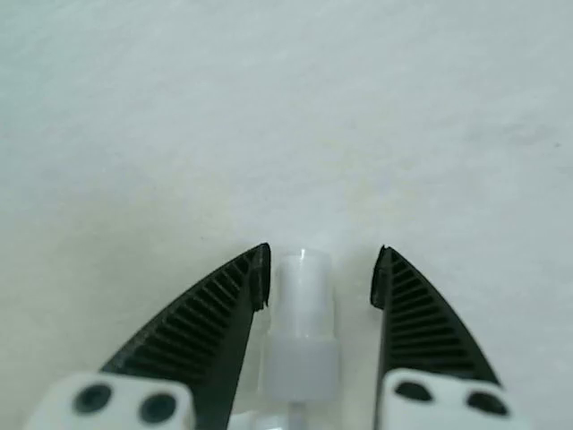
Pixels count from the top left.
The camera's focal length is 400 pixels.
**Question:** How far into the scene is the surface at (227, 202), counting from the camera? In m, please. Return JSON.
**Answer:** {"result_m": 0.166}

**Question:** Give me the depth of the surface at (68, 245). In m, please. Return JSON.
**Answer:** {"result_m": 0.178}

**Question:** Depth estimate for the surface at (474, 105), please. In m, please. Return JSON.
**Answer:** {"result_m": 0.152}

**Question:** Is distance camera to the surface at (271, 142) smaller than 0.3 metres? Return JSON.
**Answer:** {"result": true}

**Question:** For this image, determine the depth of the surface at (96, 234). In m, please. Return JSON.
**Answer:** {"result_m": 0.176}

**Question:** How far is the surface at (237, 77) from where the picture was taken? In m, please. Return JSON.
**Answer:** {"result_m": 0.170}

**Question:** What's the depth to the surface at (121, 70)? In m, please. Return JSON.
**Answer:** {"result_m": 0.183}

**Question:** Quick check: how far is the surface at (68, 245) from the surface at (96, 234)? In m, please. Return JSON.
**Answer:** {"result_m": 0.014}

